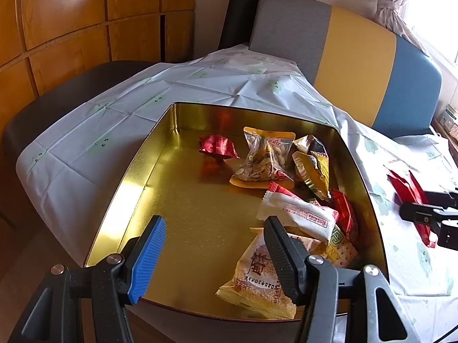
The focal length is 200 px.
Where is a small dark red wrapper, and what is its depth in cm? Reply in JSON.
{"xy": [219, 147], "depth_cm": 27.5}
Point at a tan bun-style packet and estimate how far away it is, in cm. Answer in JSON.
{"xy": [254, 288], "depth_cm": 14.8}
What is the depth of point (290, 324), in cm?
14.1
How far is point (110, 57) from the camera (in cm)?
74.5
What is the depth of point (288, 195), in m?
0.20
